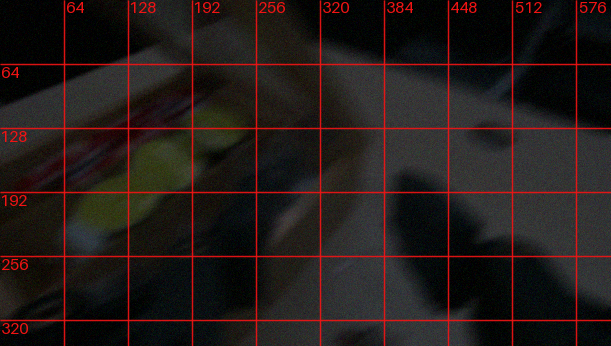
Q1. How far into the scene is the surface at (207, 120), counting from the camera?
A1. 28 centimeters

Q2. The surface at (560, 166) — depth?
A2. 34 centimeters

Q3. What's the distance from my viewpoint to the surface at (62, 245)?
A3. 23 centimeters

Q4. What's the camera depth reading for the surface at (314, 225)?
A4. 23 centimeters

